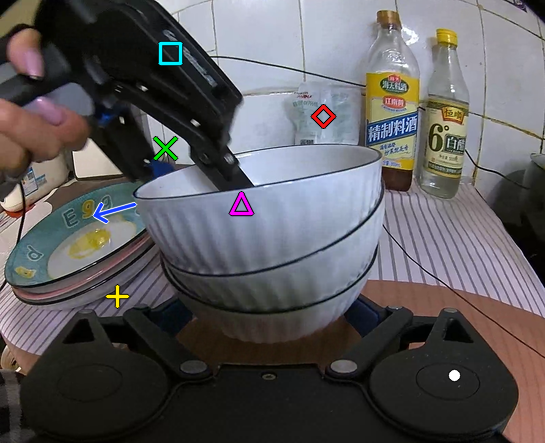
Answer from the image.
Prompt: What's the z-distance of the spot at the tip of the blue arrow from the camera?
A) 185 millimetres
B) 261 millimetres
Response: B)

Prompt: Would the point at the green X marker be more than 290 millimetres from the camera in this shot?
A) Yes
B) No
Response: A)

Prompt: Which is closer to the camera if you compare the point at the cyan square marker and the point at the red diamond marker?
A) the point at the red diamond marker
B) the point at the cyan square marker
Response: B)

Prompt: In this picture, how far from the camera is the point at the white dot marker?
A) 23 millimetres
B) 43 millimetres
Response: B)

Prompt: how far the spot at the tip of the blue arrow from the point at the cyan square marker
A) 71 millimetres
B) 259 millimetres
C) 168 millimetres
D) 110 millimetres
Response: B)

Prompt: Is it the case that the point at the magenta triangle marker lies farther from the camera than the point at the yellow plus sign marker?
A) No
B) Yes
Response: A)

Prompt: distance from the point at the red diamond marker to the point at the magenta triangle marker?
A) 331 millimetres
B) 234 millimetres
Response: A)

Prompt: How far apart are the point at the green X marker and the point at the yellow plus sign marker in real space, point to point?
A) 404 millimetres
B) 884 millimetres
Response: A)

